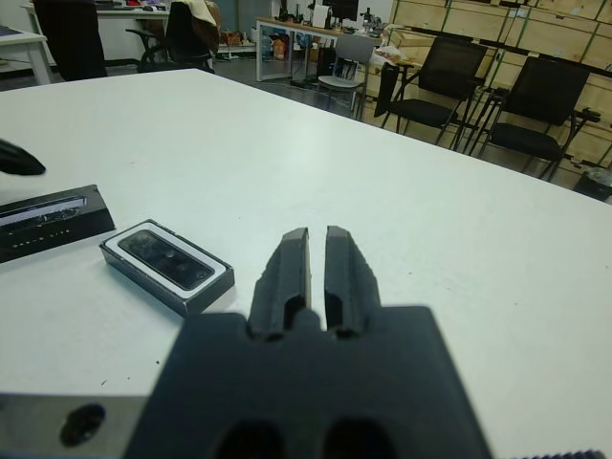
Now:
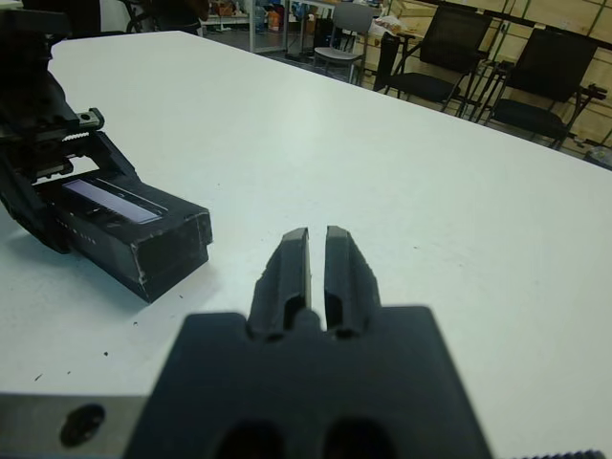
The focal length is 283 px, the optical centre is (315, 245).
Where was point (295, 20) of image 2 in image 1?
[300, 48]
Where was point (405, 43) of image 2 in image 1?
[405, 72]
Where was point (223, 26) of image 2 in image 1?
[231, 54]
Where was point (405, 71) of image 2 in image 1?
[405, 97]
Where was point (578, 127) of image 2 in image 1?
[573, 149]
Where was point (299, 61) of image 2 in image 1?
[303, 88]
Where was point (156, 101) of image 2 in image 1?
[180, 139]
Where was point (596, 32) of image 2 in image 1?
[588, 58]
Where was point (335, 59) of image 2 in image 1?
[337, 87]
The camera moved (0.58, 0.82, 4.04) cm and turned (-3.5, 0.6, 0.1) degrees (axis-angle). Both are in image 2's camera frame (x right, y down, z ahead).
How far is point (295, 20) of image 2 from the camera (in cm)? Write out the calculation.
Same point in image 1: (300, 48)
Lens distortion: small
With the camera's turn undone = (300, 48) rotated by (3.5, -0.6, -0.1) degrees = (296, 21)
Disparity in x = 296 - 295 = 1 px, too small to triangulate
Estimated depth ~ 390.2 cm
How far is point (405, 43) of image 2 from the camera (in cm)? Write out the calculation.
Same point in image 1: (405, 72)
Lens distortion: small
With the camera's turn undone = (405, 72) rotated by (3.5, -0.6, -0.1) degrees = (405, 48)
Disparity in y = 48 - 43 = 5 px, too small to triangulate
Estimated depth ~ 211.2 cm
